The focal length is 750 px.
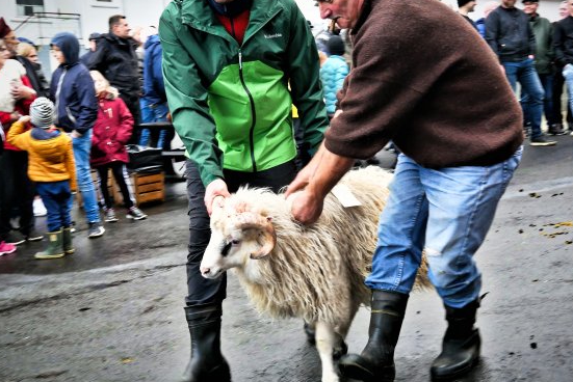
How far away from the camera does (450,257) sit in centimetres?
355

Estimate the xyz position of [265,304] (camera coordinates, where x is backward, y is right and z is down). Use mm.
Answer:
(-3956, -109, 599)

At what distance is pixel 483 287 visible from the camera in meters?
5.25

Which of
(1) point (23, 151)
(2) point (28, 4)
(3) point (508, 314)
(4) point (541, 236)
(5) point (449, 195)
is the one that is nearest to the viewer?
(5) point (449, 195)

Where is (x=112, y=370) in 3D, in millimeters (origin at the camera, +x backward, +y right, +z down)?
(-4585, -1052, 1087)

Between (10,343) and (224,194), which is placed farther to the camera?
(10,343)

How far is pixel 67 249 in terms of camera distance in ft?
26.8

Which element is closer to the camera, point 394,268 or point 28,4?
point 394,268

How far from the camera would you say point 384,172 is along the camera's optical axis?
4.63 m

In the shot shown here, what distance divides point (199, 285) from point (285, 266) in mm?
523

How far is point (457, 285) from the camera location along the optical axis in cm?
370

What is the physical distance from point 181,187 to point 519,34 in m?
5.69

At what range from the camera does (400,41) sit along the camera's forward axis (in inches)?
126

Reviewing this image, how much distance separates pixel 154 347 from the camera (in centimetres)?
491

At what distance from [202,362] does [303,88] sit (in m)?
1.62

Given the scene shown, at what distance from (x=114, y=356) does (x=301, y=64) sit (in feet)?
7.26

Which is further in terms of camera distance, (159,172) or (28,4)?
(28,4)

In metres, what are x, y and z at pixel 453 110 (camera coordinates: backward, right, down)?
(-3.41, 0.77, -0.37)

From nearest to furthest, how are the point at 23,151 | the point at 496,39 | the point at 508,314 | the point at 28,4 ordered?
the point at 508,314
the point at 23,151
the point at 496,39
the point at 28,4

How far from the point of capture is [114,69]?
1174cm

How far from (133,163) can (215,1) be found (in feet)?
21.5

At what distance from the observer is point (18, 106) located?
364 inches

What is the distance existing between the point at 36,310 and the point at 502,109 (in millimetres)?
4231
